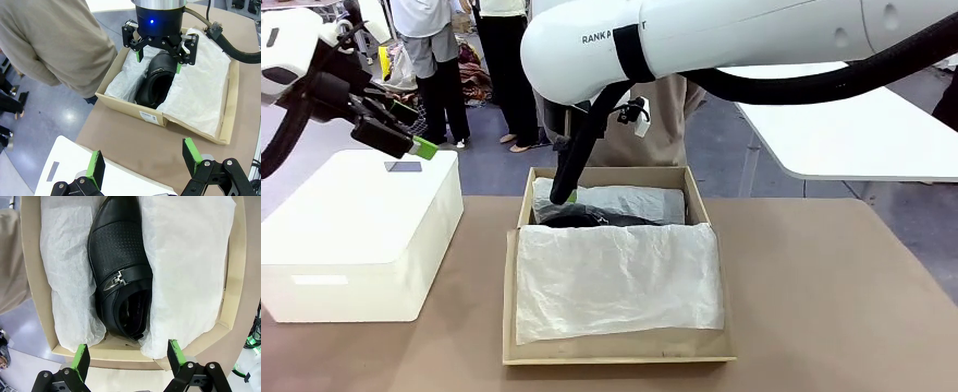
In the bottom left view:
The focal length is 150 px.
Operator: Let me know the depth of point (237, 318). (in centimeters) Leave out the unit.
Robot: 33.4
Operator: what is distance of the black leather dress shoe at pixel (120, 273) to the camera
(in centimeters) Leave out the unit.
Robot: 22.1
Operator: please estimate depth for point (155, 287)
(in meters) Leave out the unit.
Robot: 0.194
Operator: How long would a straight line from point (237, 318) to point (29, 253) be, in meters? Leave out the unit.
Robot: 0.511
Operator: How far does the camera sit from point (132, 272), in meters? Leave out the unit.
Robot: 0.220
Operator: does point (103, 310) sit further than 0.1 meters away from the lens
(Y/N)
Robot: Y
